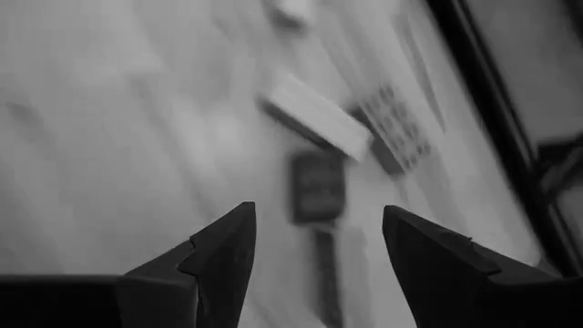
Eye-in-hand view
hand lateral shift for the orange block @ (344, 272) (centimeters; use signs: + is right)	2
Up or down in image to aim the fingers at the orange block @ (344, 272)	down
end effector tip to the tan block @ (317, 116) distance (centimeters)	10
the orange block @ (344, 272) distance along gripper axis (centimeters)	5
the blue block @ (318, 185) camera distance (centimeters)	18
